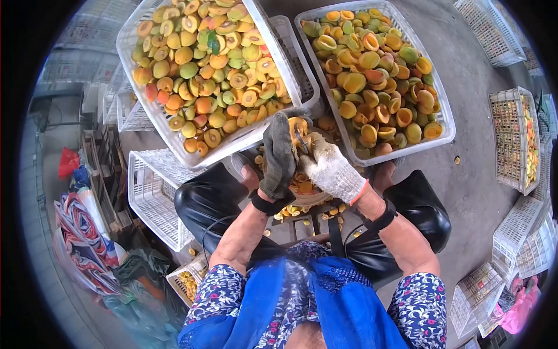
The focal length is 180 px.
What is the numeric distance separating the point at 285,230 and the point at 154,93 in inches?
28.97

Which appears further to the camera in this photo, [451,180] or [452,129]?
[451,180]

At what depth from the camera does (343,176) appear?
27.0cm

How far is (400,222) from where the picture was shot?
0.844 feet

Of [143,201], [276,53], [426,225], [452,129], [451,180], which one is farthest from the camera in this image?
[143,201]

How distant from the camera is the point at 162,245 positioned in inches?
44.99

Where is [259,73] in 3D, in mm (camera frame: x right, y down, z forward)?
(-83, -273, 395)

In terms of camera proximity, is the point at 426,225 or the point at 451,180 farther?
the point at 451,180

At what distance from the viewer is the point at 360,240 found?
16.98 inches

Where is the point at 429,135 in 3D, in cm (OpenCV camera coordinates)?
(42.7, -13.9, 42.3)

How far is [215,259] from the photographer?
0.305 m

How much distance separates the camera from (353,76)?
0.368 m

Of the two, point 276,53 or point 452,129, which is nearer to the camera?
point 276,53

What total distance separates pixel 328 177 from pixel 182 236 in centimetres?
73.6

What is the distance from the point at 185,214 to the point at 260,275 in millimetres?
265

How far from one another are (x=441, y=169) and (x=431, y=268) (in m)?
0.621

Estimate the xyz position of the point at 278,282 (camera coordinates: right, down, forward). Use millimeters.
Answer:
(-20, 155, 240)

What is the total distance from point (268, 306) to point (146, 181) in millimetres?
1152

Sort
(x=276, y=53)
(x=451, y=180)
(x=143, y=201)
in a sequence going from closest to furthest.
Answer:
(x=276, y=53), (x=451, y=180), (x=143, y=201)

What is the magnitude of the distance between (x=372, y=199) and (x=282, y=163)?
154 mm

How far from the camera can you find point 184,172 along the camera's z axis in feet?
2.458

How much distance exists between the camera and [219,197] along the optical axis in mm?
443

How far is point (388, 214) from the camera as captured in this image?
26.1cm
